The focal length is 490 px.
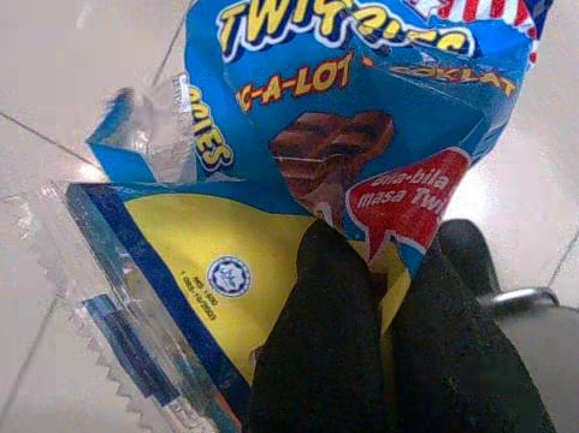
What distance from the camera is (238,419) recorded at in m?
0.090

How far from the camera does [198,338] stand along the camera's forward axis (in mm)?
99

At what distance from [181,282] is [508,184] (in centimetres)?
52.5

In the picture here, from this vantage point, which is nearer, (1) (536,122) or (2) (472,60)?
(2) (472,60)

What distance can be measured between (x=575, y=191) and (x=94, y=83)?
590 millimetres

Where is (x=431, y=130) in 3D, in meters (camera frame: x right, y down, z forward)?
(0.025, -0.015, 0.084)

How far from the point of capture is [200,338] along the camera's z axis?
0.099m

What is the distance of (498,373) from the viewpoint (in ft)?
0.193

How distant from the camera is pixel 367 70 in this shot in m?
0.100

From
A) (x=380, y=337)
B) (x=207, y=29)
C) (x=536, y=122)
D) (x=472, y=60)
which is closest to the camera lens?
(x=380, y=337)

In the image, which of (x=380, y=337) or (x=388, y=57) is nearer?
(x=380, y=337)

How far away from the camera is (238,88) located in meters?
0.118

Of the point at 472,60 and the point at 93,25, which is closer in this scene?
the point at 472,60

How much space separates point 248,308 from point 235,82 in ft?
0.175

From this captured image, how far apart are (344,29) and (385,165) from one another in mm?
36

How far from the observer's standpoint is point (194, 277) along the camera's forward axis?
107 mm

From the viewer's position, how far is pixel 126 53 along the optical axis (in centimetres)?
61.3

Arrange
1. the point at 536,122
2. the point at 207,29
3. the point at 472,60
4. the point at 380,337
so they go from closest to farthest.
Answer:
the point at 380,337
the point at 472,60
the point at 207,29
the point at 536,122

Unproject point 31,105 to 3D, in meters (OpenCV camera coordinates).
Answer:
(-0.323, -0.141, 0.642)

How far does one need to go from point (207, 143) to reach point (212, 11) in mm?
33

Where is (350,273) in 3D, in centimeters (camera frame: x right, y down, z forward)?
(0.9, 0.8, 7.1)

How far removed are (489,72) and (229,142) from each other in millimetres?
64

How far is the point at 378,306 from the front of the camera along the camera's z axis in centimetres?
6.9
